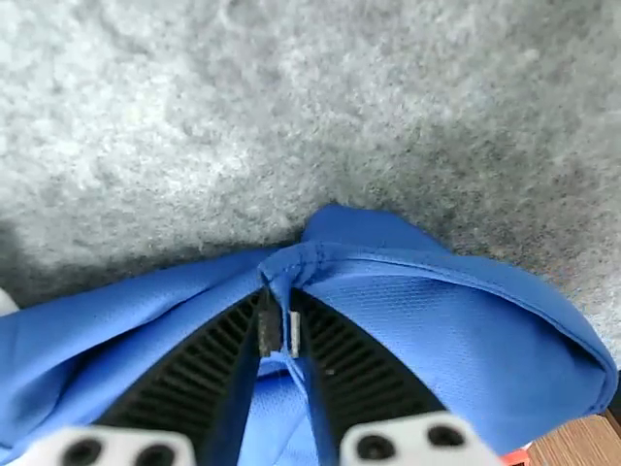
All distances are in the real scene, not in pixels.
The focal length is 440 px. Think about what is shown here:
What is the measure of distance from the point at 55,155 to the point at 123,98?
0.028 meters

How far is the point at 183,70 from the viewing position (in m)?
0.118

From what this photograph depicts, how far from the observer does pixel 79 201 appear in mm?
138

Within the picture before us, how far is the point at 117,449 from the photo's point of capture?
0.232ft

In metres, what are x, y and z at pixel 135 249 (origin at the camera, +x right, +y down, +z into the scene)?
(-0.056, 0.007, 0.153)

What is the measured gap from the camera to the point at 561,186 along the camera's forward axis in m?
0.166

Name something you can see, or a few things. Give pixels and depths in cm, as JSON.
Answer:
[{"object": "blue shirt", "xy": [446, 331], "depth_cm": 15.3}]

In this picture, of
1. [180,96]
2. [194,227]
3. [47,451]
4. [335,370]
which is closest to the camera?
[47,451]

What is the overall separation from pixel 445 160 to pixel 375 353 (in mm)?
79

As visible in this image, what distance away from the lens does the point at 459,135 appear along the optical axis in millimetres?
145

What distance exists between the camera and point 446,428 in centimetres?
7.6

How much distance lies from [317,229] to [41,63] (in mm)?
92

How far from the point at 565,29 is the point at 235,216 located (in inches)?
4.51

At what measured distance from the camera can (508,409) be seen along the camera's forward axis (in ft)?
0.532

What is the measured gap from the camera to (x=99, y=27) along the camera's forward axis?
0.109 m

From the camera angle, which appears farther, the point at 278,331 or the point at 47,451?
the point at 278,331

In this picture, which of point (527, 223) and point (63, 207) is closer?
point (63, 207)

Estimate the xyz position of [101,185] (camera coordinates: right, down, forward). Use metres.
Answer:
(-0.060, -0.013, 0.136)
